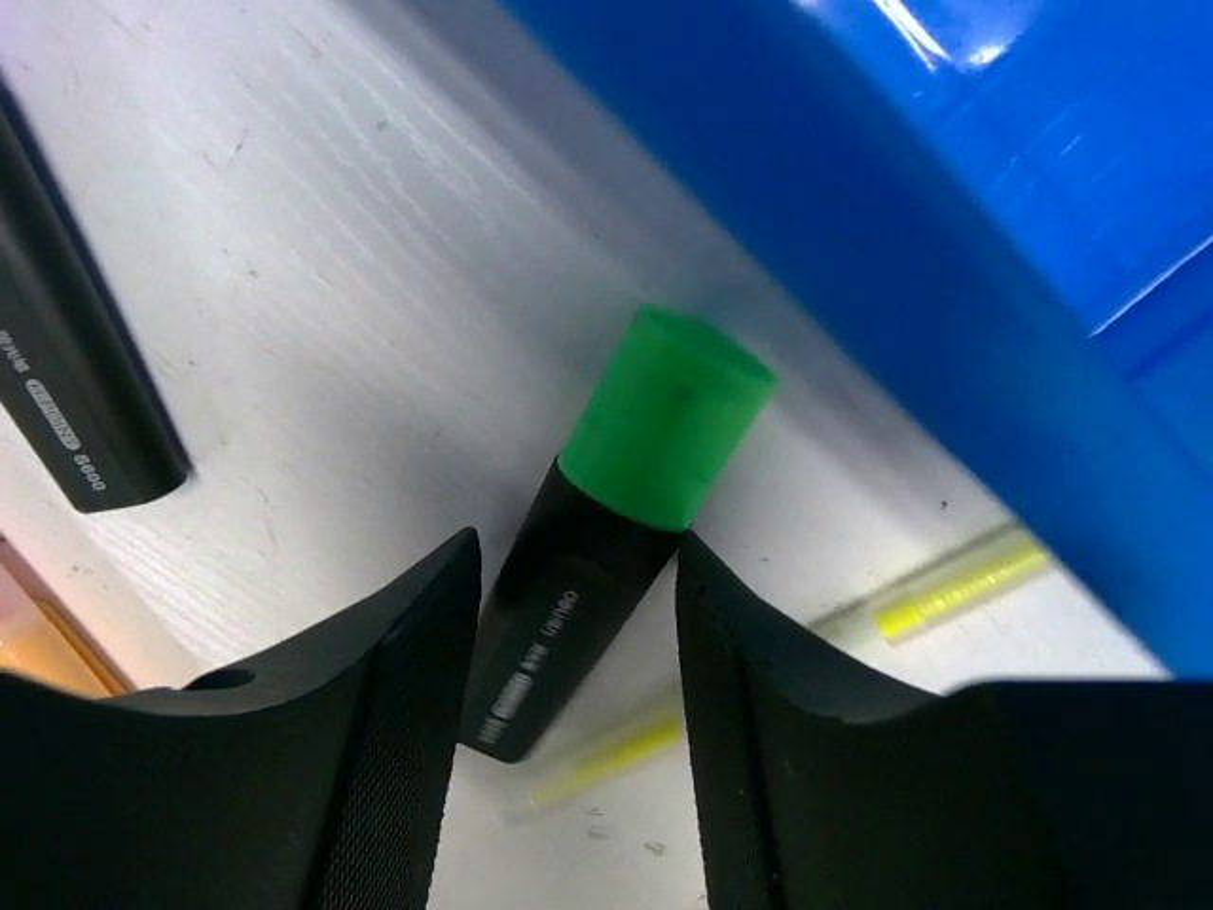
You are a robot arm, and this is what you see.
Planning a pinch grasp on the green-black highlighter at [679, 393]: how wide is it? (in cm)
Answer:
2.6 centimetres
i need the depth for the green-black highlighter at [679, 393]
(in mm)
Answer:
123 millimetres
